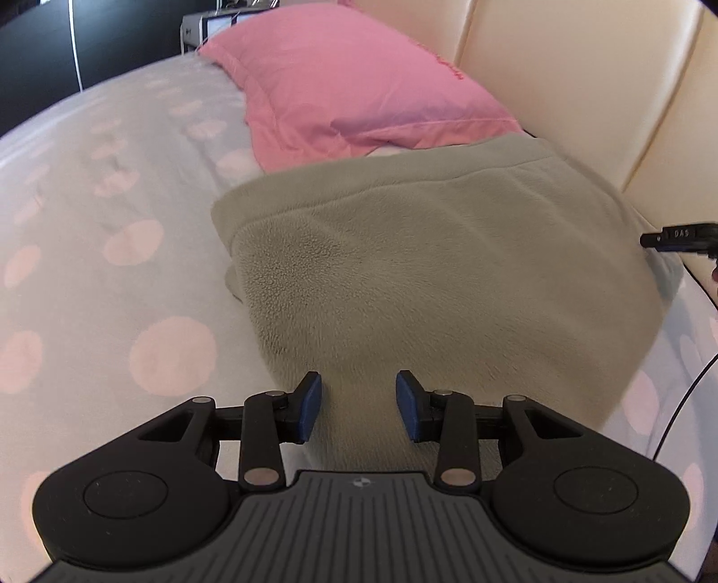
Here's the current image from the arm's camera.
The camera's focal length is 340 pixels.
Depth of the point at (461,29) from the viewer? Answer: 568 millimetres
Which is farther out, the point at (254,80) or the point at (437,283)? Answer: the point at (254,80)
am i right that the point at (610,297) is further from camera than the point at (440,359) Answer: yes
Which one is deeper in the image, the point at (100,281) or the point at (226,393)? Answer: the point at (100,281)
